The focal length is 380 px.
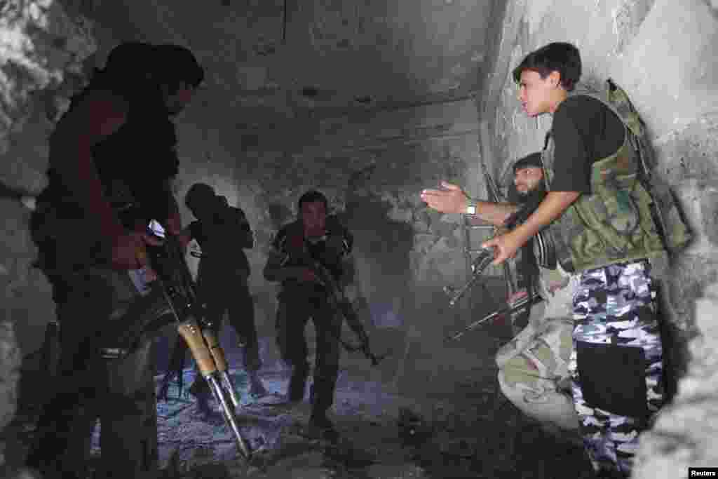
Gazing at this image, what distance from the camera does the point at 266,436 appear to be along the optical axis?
2375 mm

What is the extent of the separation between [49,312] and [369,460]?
2320mm

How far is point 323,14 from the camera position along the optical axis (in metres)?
3.40

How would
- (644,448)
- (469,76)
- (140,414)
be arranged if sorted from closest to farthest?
(644,448), (140,414), (469,76)

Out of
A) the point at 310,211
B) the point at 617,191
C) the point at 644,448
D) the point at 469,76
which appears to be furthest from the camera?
the point at 469,76

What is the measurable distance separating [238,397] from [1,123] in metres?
1.36

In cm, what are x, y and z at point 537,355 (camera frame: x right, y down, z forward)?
(78, 51, 165)

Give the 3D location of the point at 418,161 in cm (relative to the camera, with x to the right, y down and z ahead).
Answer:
(89, -116, 561)

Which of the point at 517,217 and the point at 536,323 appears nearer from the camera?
the point at 517,217

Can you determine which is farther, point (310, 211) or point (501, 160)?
point (501, 160)

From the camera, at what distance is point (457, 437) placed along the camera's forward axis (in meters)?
2.27

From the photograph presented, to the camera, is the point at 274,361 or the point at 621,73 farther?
the point at 274,361

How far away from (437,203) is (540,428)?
1583mm

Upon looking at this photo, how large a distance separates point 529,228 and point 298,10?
10.4 feet

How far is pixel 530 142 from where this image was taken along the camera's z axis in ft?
8.75

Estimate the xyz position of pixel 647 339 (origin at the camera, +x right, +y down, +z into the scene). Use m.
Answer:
(0.83, 0.29, 1.08)

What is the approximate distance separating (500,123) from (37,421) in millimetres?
4115

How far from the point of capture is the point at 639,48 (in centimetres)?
118

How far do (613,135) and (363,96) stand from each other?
4.32 metres

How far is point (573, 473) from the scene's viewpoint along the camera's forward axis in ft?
5.54

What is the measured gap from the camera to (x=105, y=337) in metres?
1.54

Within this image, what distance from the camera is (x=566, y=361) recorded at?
1.60 metres

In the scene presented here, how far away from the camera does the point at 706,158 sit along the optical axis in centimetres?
98
